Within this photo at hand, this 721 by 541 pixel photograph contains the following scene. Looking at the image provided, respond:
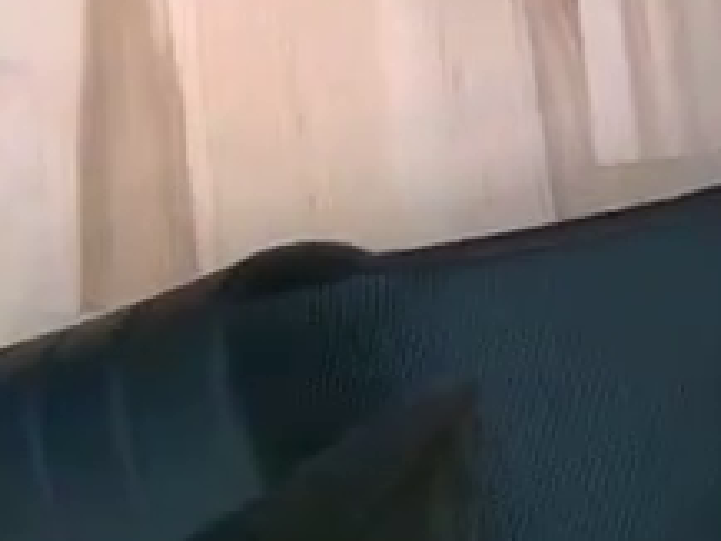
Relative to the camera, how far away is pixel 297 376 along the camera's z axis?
0.185 m

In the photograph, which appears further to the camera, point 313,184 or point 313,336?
point 313,184

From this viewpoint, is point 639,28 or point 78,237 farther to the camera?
point 78,237

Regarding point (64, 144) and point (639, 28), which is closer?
point (639, 28)

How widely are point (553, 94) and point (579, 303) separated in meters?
0.048

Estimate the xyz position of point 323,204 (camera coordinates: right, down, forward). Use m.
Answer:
(-0.007, -0.014, 0.232)

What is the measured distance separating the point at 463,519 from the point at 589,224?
94mm

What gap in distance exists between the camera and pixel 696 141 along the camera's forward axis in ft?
0.652

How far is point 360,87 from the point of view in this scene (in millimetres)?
227

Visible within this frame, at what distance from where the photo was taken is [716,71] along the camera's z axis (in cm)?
19.6

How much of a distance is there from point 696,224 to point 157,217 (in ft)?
0.400

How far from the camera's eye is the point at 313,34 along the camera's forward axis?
0.230 meters

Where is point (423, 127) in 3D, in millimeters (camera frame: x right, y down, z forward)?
(13, -29, 222)

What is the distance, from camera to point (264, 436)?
181 mm

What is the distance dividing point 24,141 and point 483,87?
10.5 cm

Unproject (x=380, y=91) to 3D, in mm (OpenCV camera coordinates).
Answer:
(5, -37, 225)

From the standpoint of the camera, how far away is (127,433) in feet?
0.659

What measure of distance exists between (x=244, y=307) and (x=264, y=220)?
50 mm

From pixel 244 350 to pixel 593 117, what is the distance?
3.11 inches

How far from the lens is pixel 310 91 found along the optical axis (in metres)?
0.231

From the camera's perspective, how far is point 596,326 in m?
0.184
